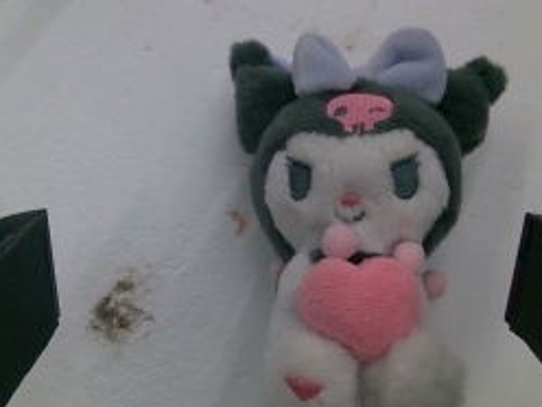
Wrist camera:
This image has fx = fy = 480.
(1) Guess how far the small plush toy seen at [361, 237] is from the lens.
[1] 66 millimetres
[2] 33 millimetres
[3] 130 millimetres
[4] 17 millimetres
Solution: [3] 130 millimetres
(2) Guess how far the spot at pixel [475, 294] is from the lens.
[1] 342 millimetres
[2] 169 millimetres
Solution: [2] 169 millimetres
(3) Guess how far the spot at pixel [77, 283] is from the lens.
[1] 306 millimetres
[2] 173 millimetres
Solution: [2] 173 millimetres
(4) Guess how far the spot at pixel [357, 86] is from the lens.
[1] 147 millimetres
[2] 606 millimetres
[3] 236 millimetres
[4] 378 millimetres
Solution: [1] 147 millimetres
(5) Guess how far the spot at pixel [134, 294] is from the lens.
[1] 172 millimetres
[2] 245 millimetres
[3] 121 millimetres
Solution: [1] 172 millimetres
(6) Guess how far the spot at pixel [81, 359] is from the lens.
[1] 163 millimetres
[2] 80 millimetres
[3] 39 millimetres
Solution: [1] 163 millimetres
